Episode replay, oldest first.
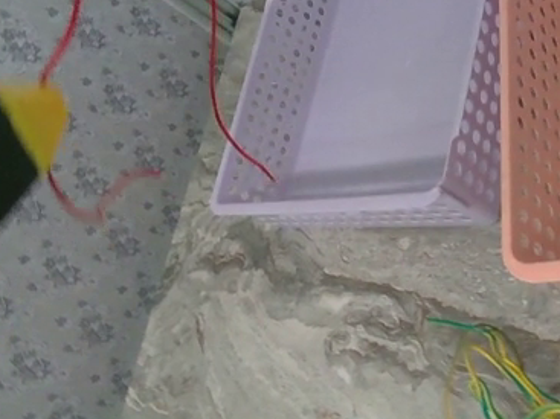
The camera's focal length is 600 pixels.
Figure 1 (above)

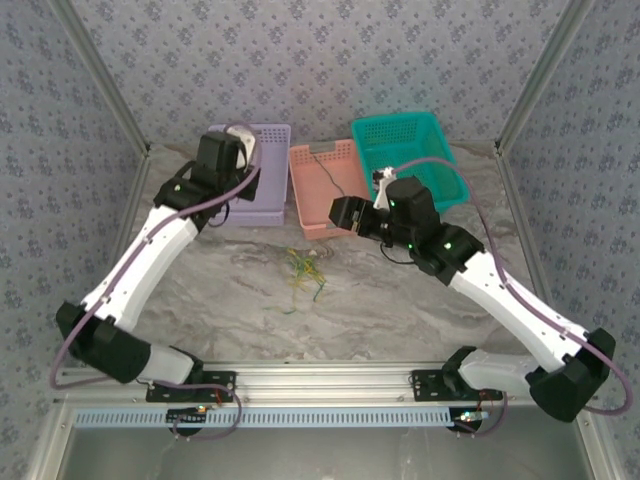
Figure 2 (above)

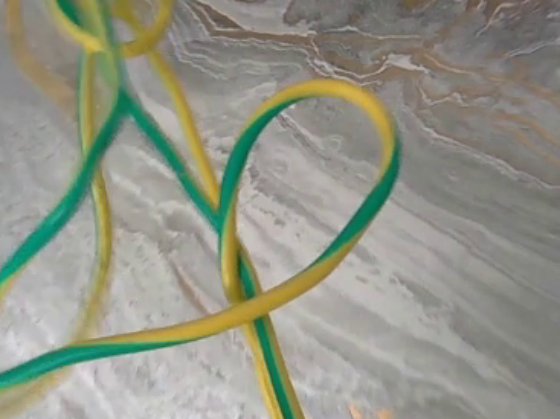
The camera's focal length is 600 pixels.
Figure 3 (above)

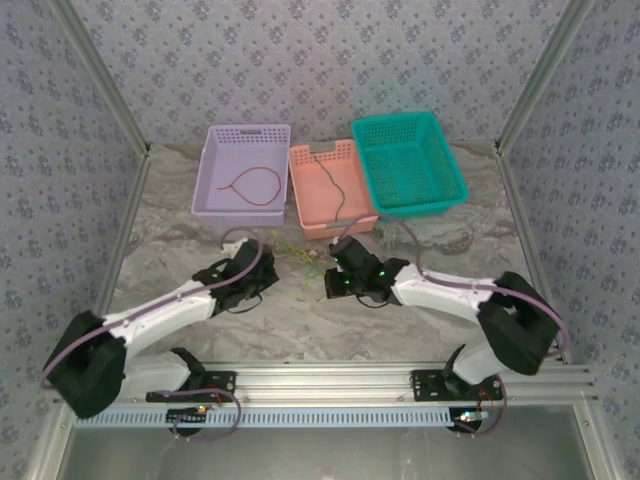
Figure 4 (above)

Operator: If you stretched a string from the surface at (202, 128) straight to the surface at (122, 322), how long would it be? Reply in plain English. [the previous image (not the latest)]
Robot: Around 64 mm.
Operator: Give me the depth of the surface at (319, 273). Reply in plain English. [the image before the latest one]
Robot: Roughly 155 mm from the viewpoint.
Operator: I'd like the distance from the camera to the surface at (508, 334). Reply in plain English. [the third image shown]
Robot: I'd estimate 137 mm.
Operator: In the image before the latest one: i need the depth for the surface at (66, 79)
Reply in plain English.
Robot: 202 mm from the camera.
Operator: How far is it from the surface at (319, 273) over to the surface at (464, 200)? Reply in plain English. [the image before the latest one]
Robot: About 41 mm, straight-line.
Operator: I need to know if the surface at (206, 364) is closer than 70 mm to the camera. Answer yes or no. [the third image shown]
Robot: no
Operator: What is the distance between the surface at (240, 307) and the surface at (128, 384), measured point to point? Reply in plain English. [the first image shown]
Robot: I'd say 265 mm.
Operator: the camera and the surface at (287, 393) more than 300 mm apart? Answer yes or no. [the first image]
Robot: yes
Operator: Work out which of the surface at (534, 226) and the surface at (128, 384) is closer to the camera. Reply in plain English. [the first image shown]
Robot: Closer: the surface at (534, 226)
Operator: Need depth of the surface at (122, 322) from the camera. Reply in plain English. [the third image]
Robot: I'd say 182 mm.
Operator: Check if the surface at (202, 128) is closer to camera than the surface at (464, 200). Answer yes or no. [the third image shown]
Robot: no
